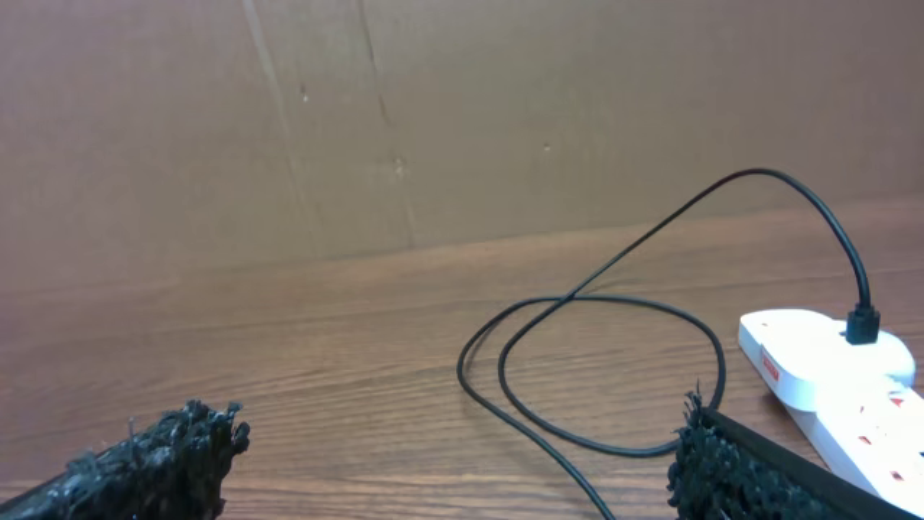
<question>How far does the arm still need to advance before the fingertips are even with the connector? Tell me briefly.</question>
<answer>About 0.157 metres along the axis.</answer>
<question>distance left right from fingers to the connector? Tell me briefly.</question>
<answer>Maybe 0.230 metres to the right.</answer>
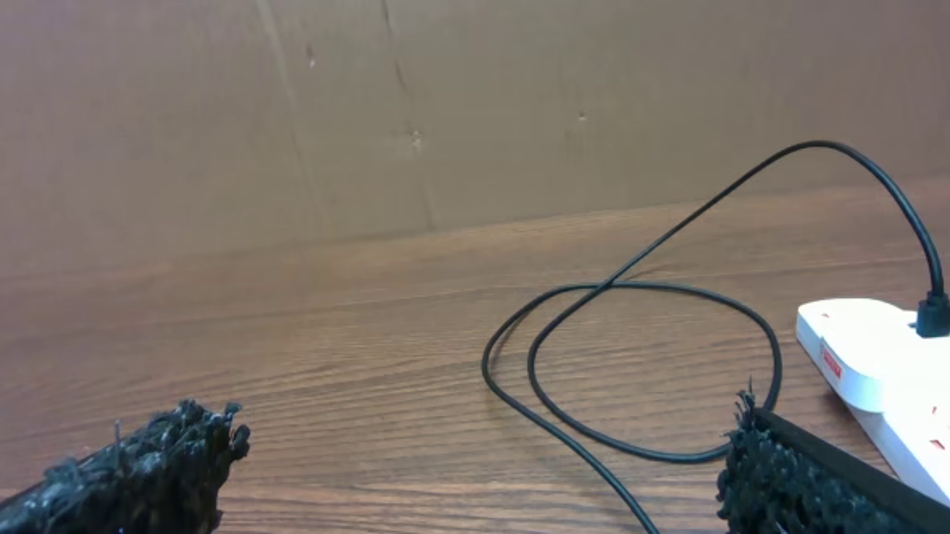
<question>How far does the arm still need to advance before the fingertips are even with the connector? Tell me briefly.</question>
<answer>About 0.156 metres along the axis.</answer>
<question>distance left right from fingers to the connector? Tell me briefly.</question>
<answer>Maybe 0.230 metres to the right.</answer>
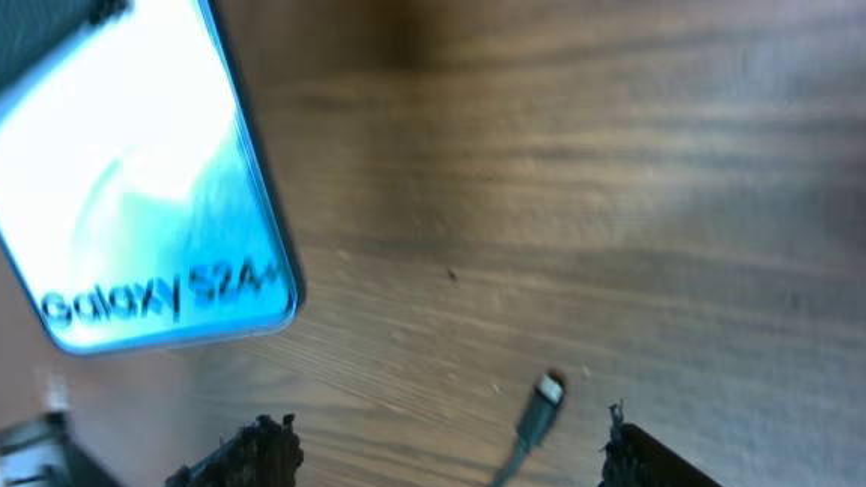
<question>How far does the arm still need to advance before the fingertips are even with the phone? Tell me briefly.</question>
<answer>About 0.042 metres along the axis.</answer>
<question>distance left right from fingers to the phone? Tell me briefly.</question>
<answer>Maybe 0.080 metres to the left.</answer>
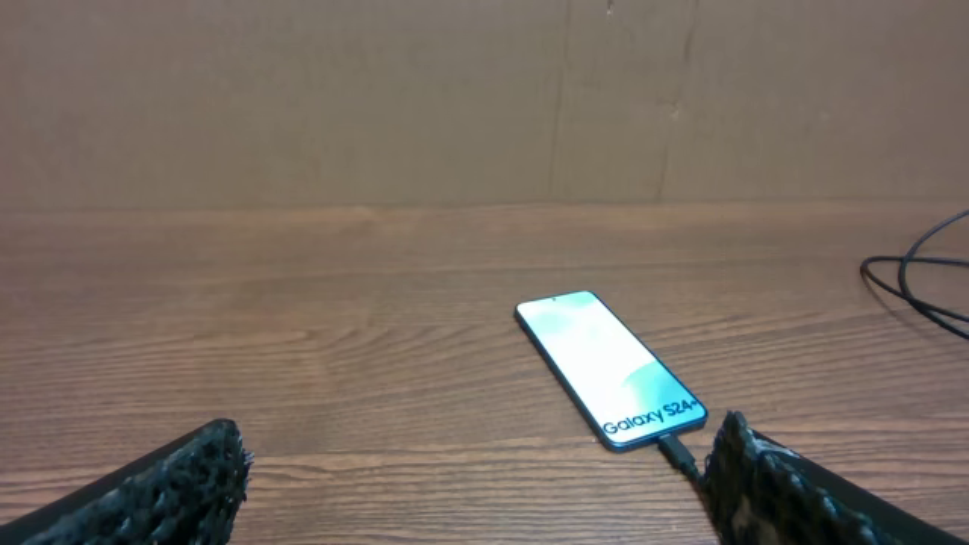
<question>How far does the arm still need to advance before the fingertips are even with the phone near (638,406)? Tell me briefly.</question>
<answer>About 0.177 metres along the axis.</answer>
<question>distance left right from fingers to the phone? Tell me briefly.</question>
<answer>Maybe 0.099 metres to the right.</answer>
